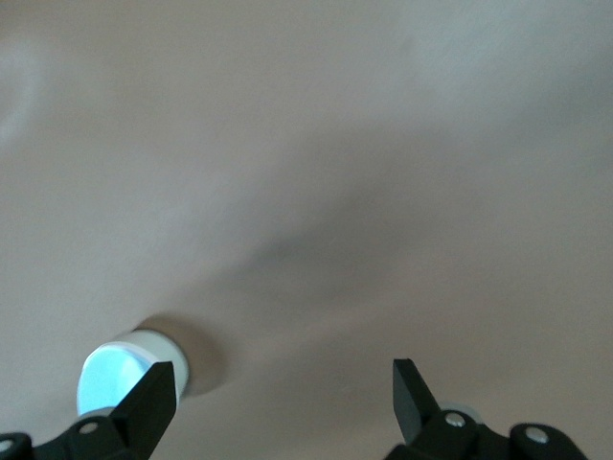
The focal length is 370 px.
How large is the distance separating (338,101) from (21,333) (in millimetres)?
521

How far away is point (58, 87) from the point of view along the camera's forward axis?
0.381m

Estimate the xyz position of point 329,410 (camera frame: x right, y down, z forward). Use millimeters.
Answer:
(24, 207, 426)

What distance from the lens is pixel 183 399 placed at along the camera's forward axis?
472mm

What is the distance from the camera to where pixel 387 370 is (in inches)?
15.19

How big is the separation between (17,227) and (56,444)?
448mm

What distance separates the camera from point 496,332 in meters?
0.346

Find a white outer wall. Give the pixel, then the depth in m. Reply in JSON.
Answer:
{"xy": [165, 352], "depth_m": 0.415}

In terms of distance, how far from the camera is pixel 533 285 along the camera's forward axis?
32.4cm

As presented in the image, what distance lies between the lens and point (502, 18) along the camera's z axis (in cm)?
27.0

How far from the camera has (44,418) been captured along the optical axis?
1.798 ft

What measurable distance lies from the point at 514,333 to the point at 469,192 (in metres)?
0.142

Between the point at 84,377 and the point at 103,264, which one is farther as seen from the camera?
the point at 103,264

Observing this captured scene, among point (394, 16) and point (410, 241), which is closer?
point (394, 16)

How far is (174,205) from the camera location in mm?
392

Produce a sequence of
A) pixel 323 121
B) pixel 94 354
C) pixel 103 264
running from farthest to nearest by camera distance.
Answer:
pixel 103 264, pixel 94 354, pixel 323 121

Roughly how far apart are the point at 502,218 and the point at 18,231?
0.533m

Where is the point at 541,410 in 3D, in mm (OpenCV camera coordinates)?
(227, 175, 358)
